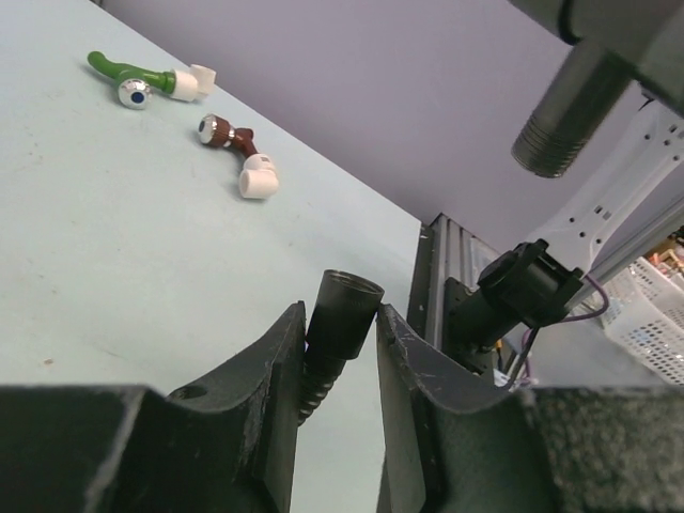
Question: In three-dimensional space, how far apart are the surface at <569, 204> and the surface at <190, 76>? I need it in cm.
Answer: 50.5 centimeters

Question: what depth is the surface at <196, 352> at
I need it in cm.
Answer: 32.3 centimeters

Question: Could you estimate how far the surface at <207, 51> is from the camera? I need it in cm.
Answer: 73.6 centimeters

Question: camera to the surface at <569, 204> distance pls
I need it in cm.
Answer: 44.6 centimeters

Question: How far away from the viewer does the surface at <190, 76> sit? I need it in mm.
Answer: 567 millimeters

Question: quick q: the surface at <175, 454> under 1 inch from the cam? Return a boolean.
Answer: false

